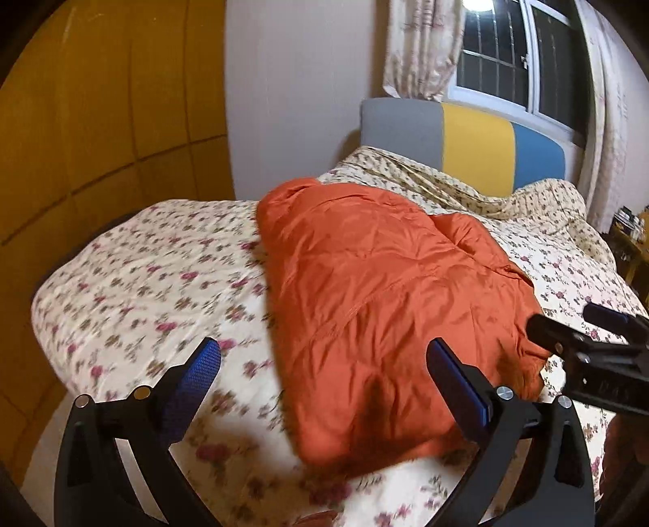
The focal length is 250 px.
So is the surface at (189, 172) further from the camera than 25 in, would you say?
Yes
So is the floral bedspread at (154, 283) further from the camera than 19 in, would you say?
No
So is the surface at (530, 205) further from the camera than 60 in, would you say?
No
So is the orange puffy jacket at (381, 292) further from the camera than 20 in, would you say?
No
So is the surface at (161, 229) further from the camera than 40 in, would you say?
No
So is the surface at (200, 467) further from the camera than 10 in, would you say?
No
